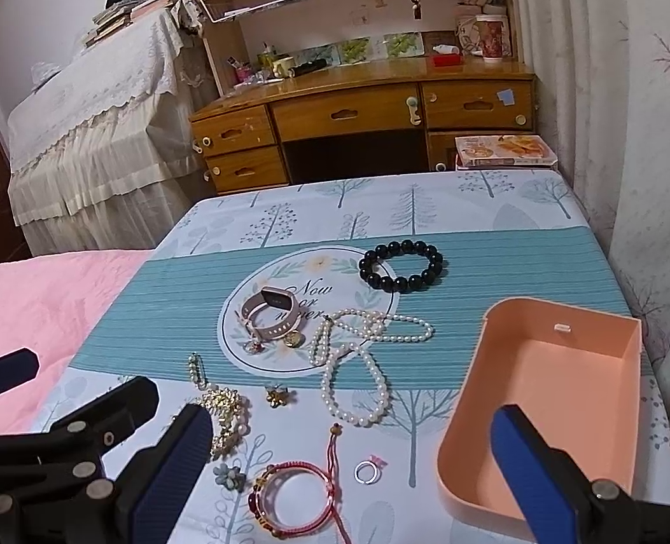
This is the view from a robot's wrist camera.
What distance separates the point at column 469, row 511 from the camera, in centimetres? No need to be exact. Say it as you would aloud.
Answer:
eighteen centimetres
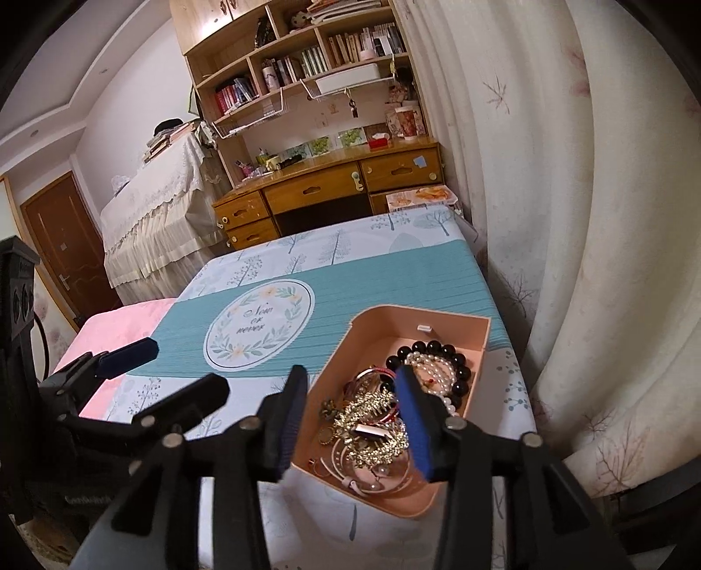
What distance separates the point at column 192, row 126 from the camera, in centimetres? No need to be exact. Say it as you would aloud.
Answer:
one hundred thirteen centimetres
